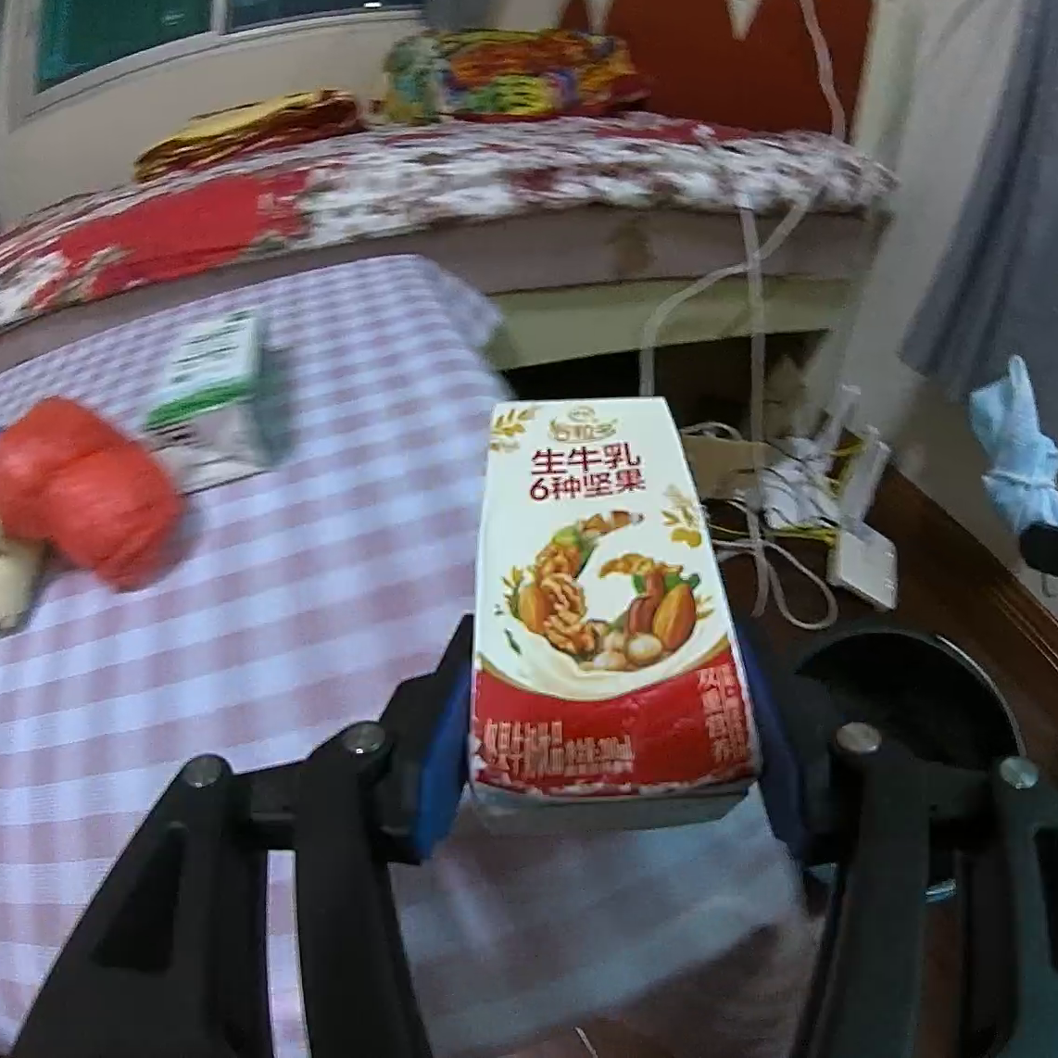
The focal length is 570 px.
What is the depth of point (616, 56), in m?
1.110
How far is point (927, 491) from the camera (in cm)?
84.9
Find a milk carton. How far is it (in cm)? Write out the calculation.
Pixel: (603, 593)
Edges: (475, 605), (724, 595)
Size in the image = sqrt((724 - 475)^2 + (605 - 595)^2) = 249 px
Real size ≈ 5.0 cm
Depth = focal length * real size / size in the image = 570 * 5.0 / 249 = 11.4 cm
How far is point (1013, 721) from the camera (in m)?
0.343
